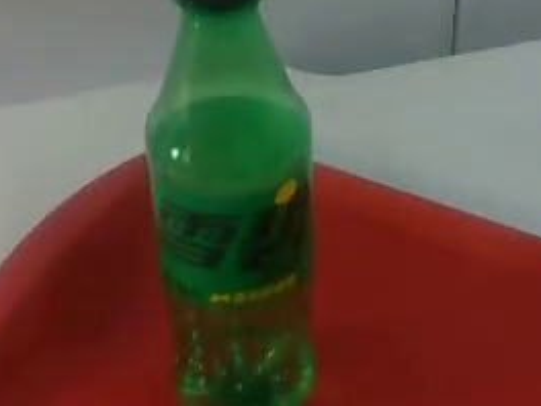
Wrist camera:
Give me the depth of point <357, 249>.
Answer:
~64.4 cm.
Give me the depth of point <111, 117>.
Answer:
~73.2 cm.
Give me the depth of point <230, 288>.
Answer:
~48.2 cm.
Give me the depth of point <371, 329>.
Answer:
~60.6 cm.
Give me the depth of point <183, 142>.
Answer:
~44.7 cm.
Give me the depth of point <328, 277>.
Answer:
~63.1 cm.
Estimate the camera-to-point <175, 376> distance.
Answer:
~54.9 cm.
